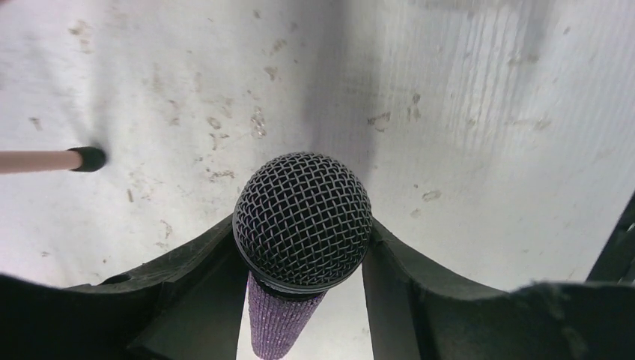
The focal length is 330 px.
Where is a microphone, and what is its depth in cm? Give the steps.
Location: (302, 215)
Edges: (246, 262), (369, 242)
Span in the image = sqrt((369 - 246)**2 + (262 - 242)**2) = 125 px
Physical span ~ 4.2 cm
Distance = focal length * physical span / span in the image = 330 * 4.2 / 125 = 11.1 cm
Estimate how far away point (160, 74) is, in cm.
21.5
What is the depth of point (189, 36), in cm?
20.0
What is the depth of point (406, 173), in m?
0.21
